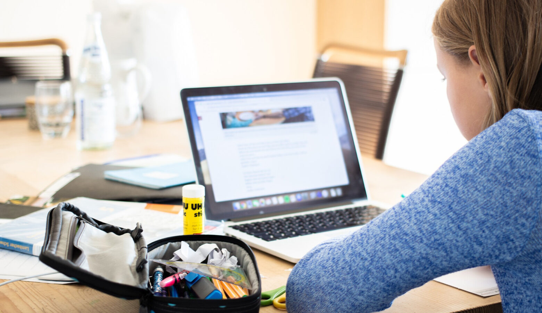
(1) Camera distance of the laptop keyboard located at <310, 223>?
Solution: 113.4 centimeters
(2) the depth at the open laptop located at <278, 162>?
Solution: 120.7 centimeters
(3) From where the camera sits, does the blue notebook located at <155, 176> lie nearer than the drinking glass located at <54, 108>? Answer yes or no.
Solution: yes
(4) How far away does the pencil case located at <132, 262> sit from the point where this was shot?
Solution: 85.8 centimeters
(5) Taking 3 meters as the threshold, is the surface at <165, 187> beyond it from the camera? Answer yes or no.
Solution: no
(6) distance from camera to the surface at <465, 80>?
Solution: 96.5 centimeters
